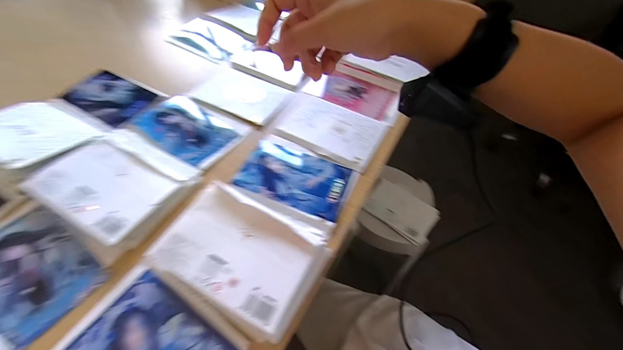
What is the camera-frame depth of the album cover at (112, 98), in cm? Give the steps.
Edges: (59, 97), (165, 96)
Physical span across the view ≈ 20.9 cm
Span in pixels = √((165 − 59)² + (97 − 96)²) = 106 px
Focal length ≈ 270 px
Distance from the camera = focal length × physical span / span in pixels = 270 × 20.9 / 106 = 53.2 cm
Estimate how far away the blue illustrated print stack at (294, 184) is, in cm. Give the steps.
Edges: (248, 158), (344, 197)
Physical span across the view ≈ 16.7 cm
Span in pixels = √((344 − 248)² + (197 − 158)²) = 104 px
Distance from the camera = focal length × physical span / span in pixels = 270 × 16.7 / 104 = 43.4 cm
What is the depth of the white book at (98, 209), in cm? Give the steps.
Edges: (60, 157), (147, 236)
Physical span across the view ≈ 17.4 cm
Span in pixels = √((147 − 60)² + (236 − 157)²) = 118 px
Distance from the camera = focal length × physical span / span in pixels = 270 × 17.4 / 118 = 39.8 cm
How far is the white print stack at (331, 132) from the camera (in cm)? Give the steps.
Edges: (285, 109), (377, 147)
Physical span across the view ≈ 18.6 cm
Span in pixels = √((377 − 285)² + (147 − 109)²) = 100 px
Distance from the camera = focal length × physical span / span in pixels = 270 × 18.6 / 100 = 50.2 cm
